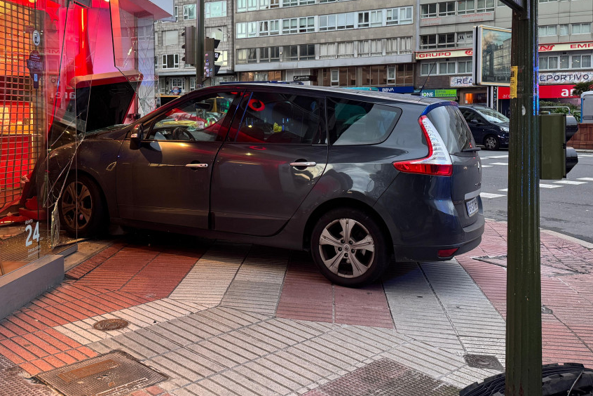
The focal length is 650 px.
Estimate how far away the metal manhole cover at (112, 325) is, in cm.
435.5
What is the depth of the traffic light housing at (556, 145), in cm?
283.4
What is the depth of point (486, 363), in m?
3.98
